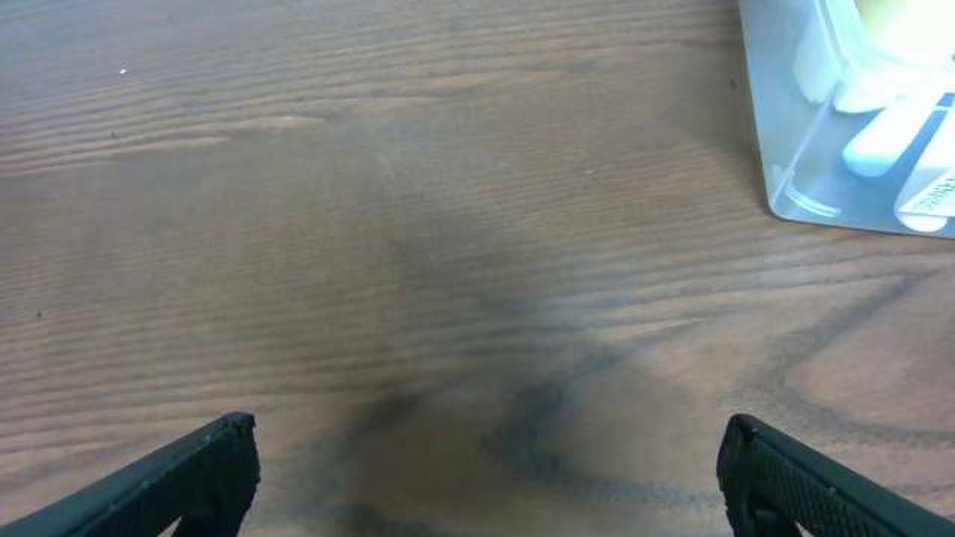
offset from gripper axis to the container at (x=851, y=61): Right by 13.0 centimetres / up by 6.4 centimetres.
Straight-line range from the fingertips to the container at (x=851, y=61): 18.2 centimetres.
